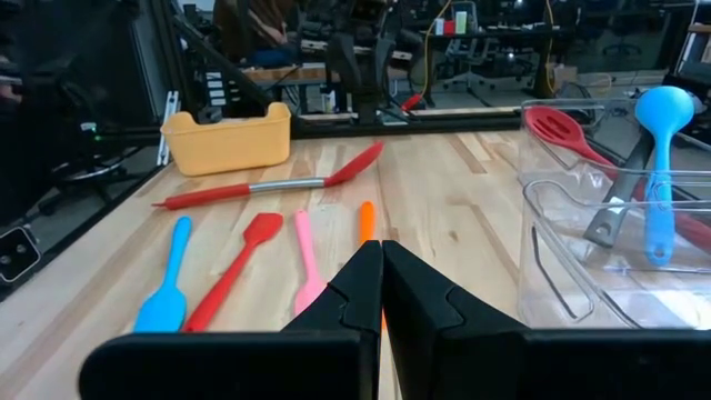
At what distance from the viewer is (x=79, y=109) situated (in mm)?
784

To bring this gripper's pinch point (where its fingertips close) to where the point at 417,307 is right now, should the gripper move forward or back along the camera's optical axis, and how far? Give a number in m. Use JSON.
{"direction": "back", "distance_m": 0.038}

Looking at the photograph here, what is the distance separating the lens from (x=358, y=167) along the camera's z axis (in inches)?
21.15

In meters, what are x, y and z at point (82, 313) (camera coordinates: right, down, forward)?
(-0.244, 0.102, 0.321)

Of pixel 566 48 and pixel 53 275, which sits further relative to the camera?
pixel 566 48

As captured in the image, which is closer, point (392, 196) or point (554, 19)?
point (392, 196)

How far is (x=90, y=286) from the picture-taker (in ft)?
1.163

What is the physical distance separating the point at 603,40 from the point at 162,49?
14.974 feet

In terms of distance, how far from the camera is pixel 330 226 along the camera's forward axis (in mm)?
437

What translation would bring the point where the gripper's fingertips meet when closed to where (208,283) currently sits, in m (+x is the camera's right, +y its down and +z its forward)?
(-0.152, 0.063, 0.241)

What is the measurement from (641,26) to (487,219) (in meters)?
4.726

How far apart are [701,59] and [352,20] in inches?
165.39

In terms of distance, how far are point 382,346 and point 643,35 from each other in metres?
4.970

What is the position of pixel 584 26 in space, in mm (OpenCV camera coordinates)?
(2423, -1829, 3738)

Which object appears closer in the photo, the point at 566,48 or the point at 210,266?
the point at 210,266

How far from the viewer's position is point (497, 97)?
12.388 feet

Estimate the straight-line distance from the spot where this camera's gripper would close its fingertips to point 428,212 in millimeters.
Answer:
354

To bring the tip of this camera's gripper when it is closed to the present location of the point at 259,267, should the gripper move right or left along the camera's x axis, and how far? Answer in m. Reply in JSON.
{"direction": "left", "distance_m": 0.108}

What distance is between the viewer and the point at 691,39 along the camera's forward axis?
337.3 cm

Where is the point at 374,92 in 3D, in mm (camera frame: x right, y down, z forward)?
(32, -161, 538)

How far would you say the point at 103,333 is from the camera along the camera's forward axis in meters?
0.299

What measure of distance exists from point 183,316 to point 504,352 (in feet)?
1.073

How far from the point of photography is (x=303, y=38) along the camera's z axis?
1.708ft

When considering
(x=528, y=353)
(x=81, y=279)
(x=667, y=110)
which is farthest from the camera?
(x=667, y=110)

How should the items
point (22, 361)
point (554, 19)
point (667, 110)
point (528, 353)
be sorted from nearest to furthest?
point (528, 353) < point (22, 361) < point (667, 110) < point (554, 19)

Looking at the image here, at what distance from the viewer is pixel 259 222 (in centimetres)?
44.4

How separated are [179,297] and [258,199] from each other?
0.198 m
